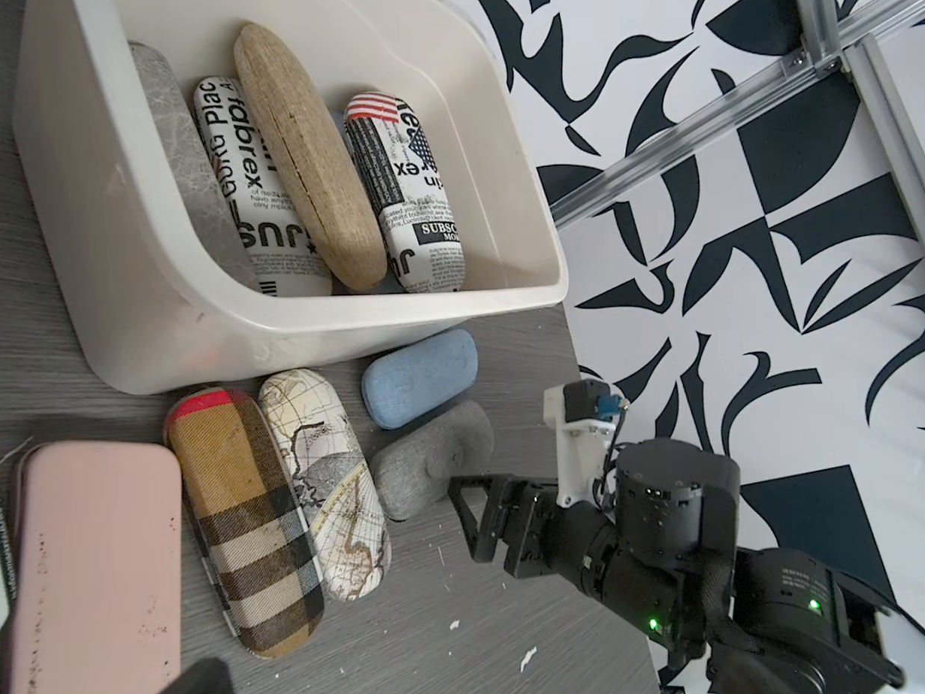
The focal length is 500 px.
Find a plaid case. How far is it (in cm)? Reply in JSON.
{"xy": [251, 531], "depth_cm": 29.6}
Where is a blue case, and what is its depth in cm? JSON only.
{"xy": [421, 374], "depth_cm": 44.6}
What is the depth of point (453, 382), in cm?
48.0
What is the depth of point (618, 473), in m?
0.301
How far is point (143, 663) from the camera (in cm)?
24.6
